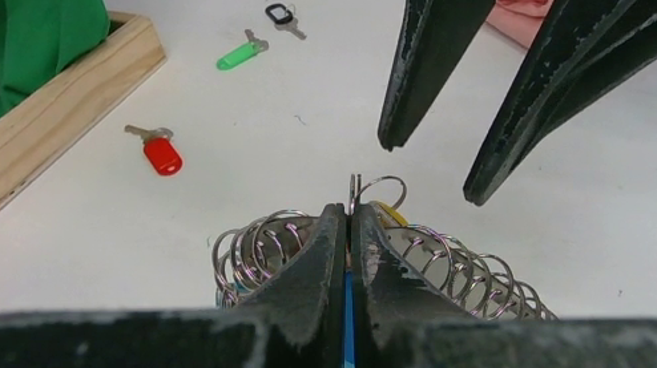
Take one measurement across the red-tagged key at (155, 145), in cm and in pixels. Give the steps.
True size ≈ 3.1 cm
Opposite edges: (144, 154), (172, 133)
Size in pixels = √((172 − 144)² + (154 − 133)²) = 35 px
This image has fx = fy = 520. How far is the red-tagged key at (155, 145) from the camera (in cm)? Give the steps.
Distance = focal length × true size / size in pixels = 520 × 3.1 / 35 = 46.1 cm
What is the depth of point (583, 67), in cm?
12.5
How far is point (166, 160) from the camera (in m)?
0.424
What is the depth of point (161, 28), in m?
0.595
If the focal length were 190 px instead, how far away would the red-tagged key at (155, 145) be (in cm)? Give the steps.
Distance = focal length × true size / size in pixels = 190 × 3.1 / 35 = 16.8 cm
